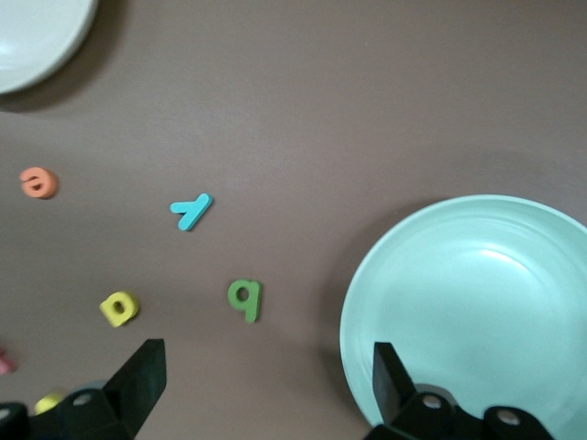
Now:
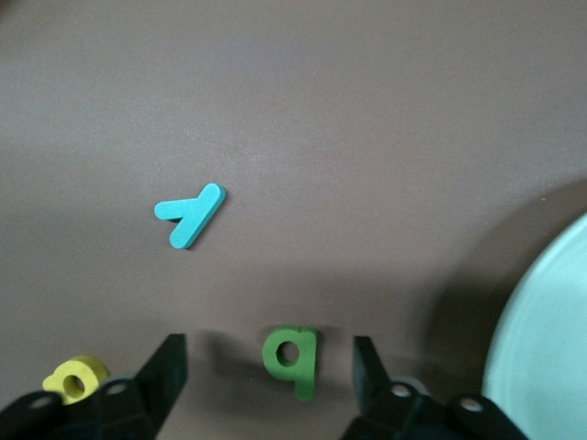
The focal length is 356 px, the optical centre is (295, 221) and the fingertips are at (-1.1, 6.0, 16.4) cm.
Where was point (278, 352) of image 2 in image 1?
[237, 293]
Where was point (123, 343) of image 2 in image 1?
[148, 285]
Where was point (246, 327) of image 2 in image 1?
[219, 278]
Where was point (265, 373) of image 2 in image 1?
[228, 305]
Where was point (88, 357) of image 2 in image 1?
[127, 291]
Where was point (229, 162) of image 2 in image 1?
[215, 181]
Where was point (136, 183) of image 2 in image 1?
[160, 190]
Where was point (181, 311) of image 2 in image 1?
[183, 267]
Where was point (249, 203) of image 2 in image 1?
[226, 206]
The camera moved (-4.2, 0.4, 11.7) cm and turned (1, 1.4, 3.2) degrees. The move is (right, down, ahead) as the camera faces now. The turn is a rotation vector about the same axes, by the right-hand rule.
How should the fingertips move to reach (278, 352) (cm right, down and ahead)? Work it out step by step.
Match in image 1: (237, 293)
Lens distortion: small
With the camera's turn undone = (237, 293) rotated by (-1, -1.4, -3.2) degrees = (232, 303)
Shift in y = 303 - 352 = -49 px
Pixels from centre = 303 - 221 = 82 px
Depth = (focal length * move down - pixels from centre * move ahead) / shift = (356 * 0.4 - 82 * 11.7) / (-49) = (142.4 - 959.4) / (-49) = -817 / (-49) = 16.7 cm
Right of the camera = (x - centre x) * depth / focal length = (278 - 295) * 16.7 / 356 = -0.8 cm
Down from the camera = (y - centre y) * depth / focal length = (352 - 221) * 16.7 / 356 = 6.1 cm
From the fingertips = (right, down, depth) - fingertips = (-0.8, 6.1, 16.7) - (-1.1, 6.0, 16.4) = (0.3, 0.1, 0.3) cm
Would closing now pinch that exact spot? yes
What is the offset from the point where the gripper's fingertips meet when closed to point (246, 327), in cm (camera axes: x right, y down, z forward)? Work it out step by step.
Match in image 1: (219, 278)
Lens distortion: small
With the camera's turn undone = (219, 278) rotated by (-1, -1.4, -3.2) degrees = (213, 289)
Shift in y = 289 - 327 = -38 px
Pixels from centre = 289 - 221 = 68 px
Depth = (focal length * move down - pixels from centre * move ahead) / shift = (356 * 0.4 - 68 * 11.7) / (-38) = (142.4 - 795.6) / (-38) = -653.2 / (-38) = 17.2 cm
Right of the camera = (x - centre x) * depth / focal length = (246 - 295) * 17.2 / 356 = -2.4 cm
Down from the camera = (y - centre y) * depth / focal length = (327 - 221) * 17.2 / 356 = 5.1 cm
From the fingertips = (right, down, depth) - fingertips = (-2.4, 5.1, 17.2) - (-1.1, 6.0, 16.4) = (-1.3, -0.9, 0.8) cm
Would closing now pinch that exact spot? maybe
